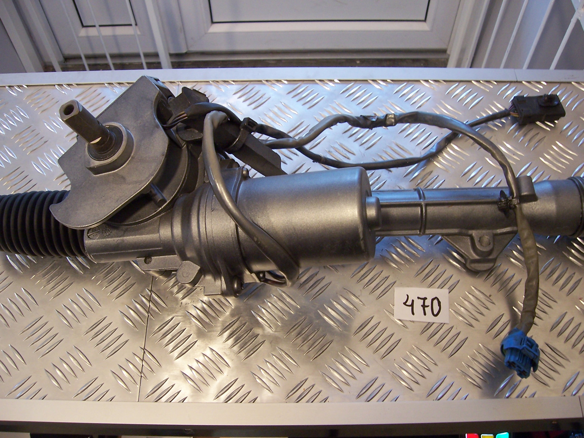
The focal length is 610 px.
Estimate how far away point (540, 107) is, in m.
0.610
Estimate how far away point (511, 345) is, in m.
0.456
